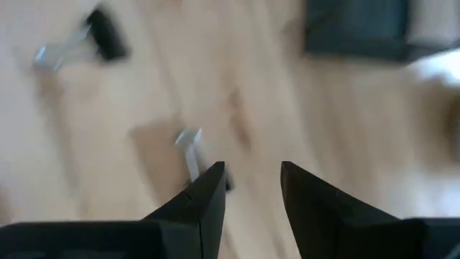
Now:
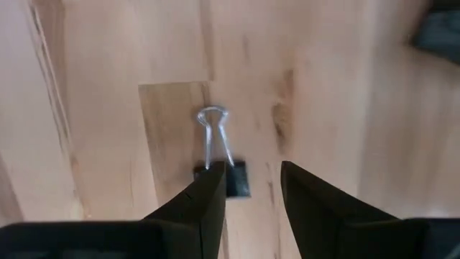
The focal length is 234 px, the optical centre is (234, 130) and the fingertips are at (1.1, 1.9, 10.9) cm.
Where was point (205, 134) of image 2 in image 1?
[184, 156]
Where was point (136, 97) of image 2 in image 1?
[125, 139]
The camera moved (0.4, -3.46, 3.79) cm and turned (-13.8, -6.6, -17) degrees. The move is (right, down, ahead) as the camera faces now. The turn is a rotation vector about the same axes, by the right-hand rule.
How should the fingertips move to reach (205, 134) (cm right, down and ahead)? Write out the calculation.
Match in image 1: (184, 156)
Lens distortion: small
Corrected for the turn = (184, 156) rotated by (13.8, 6.6, 17) degrees = (214, 88)
Parallax in y = 88 − 134 = -46 px
Pixels from centre = 88 − 130 = -42 px
Depth = (focal length × move down − pixels from centre × move ahead) ÷ parallax = (234 × (-3.46) − (-42) × 3.79) ÷ (-46) = (-809.64 − (-159.18)) ÷ (-46) = -650.46 ÷ (-46) = 14.1 cm
Right of the camera = (x − centre x) × depth ÷ focal length = (205 − 234) × 14.1 ÷ 234 = -1.7 cm
Down from the camera = (y − centre y) × depth ÷ focal length = (134 − 130) × 14.1 ÷ 234 = 0.2 cm
Offset = (right, down, depth) − fingertips = (-1.7, 0.2, 14.1) − (1.1, 1.9, 10.9) = (-2.8, -1.7, 3.2) cm
Between the fingers? no
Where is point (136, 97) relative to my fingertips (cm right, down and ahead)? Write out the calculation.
Match in image 1: (125, 139)
Lens distortion: small
Corrected for the turn = (125, 139) rotated by (13.8, 6.6, 17) degrees = (163, 55)
Parallax in y = 55 − 97 = -42 px
Pixels from centre = 55 − 130 = -75 px
Depth = (focal length × move down − pixels from centre × move ahead) ÷ parallax = (234 × (-3.46) − (-75) × 3.79) ÷ (-42) = (-809.64 − (-284.25)) ÷ (-42) = -525.39 ÷ (-42) = 12.5 cm
Right of the camera = (x − centre x) × depth ÷ focal length = (136 − 234) × 12.5 ÷ 234 = -5.2 cm
Down from the camera = (y − centre y) × depth ÷ focal length = (97 − 130) × 12.5 ÷ 234 = -1.8 cm
Offset = (right, down, depth) − fingertips = (-5.2, -1.8, 12.5) − (1.1, 1.9, 10.9) = (-6.3, -3.7, 1.6) cm
Between the fingers? no
